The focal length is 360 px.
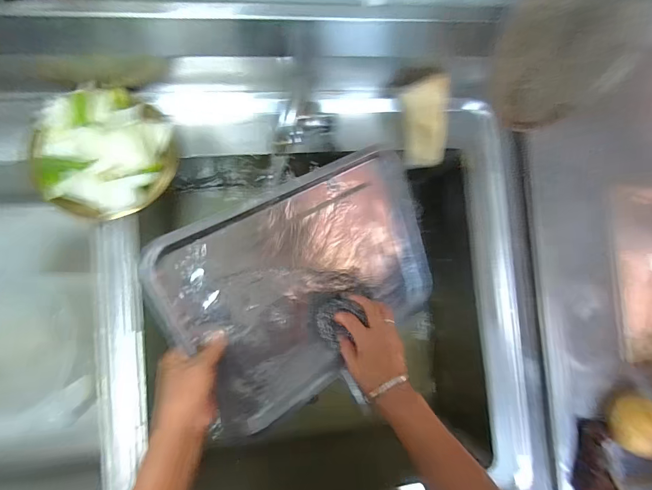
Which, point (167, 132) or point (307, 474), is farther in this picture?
point (307, 474)

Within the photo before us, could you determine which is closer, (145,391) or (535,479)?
(145,391)

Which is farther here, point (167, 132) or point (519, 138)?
point (519, 138)

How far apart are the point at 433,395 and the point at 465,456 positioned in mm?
358

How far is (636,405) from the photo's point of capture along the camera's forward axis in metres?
0.524

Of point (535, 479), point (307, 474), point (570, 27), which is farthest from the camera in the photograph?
point (307, 474)

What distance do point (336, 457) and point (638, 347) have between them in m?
0.581

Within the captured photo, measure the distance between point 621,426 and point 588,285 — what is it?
0.208m

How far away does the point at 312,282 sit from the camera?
51.6 centimetres

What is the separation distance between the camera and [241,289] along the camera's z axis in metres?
0.457

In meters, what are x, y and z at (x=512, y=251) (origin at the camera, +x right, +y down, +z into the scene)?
(0.293, 0.011, 0.562)

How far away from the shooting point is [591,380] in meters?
0.545

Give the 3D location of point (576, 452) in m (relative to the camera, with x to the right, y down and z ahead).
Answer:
(0.371, 0.308, 0.531)

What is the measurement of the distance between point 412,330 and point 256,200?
455 mm

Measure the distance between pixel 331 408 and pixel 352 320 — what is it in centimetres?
36.5

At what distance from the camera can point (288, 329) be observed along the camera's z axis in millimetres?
500

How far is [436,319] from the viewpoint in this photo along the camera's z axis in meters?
0.768

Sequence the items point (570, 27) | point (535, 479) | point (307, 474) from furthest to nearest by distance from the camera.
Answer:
point (307, 474) → point (535, 479) → point (570, 27)

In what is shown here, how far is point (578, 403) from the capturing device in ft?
1.769

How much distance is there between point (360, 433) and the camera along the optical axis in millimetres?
744

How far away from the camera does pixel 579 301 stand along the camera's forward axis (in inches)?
22.23

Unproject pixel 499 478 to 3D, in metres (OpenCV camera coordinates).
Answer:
(0.260, 0.351, 0.538)

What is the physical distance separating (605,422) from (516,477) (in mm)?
159
